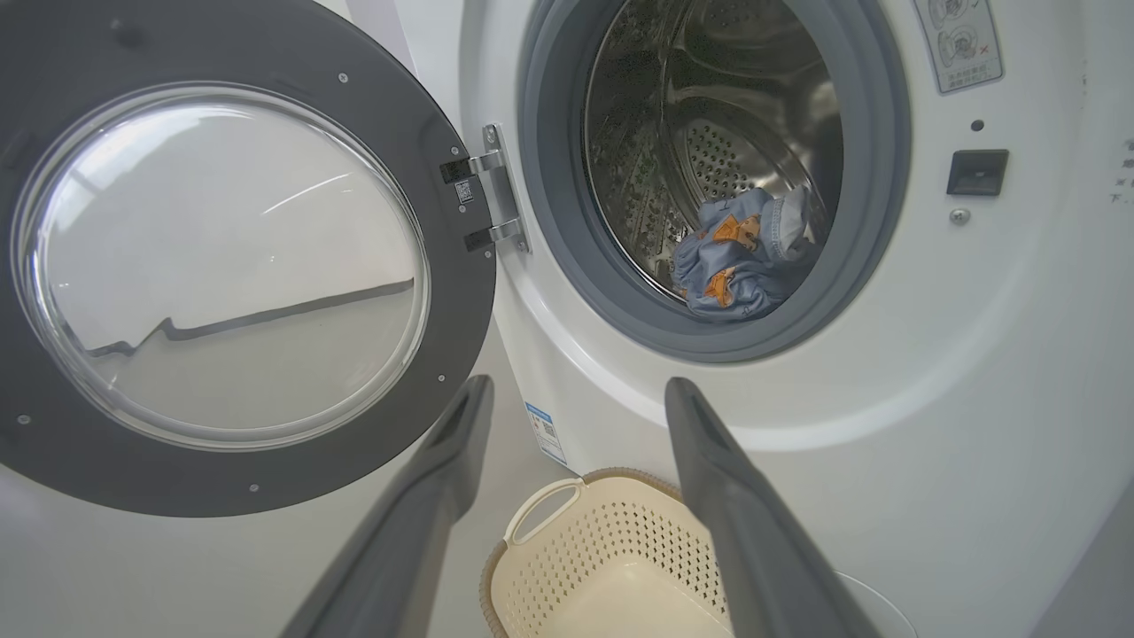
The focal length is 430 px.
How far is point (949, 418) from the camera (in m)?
0.25
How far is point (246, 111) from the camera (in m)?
0.37
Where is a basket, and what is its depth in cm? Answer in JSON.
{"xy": [601, 567], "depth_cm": 57.0}
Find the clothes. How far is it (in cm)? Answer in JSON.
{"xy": [741, 257], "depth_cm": 39.3}
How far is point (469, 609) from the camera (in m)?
0.56
